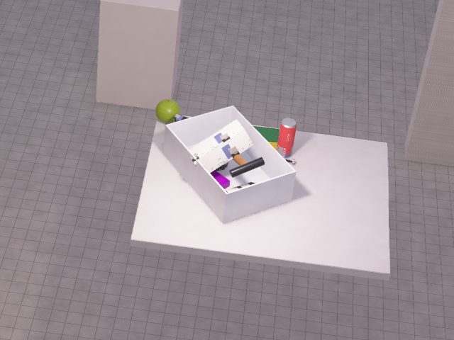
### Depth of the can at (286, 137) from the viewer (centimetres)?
about 420cm

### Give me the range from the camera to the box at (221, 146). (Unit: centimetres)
about 402cm

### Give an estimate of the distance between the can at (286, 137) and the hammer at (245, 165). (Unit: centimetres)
about 28cm

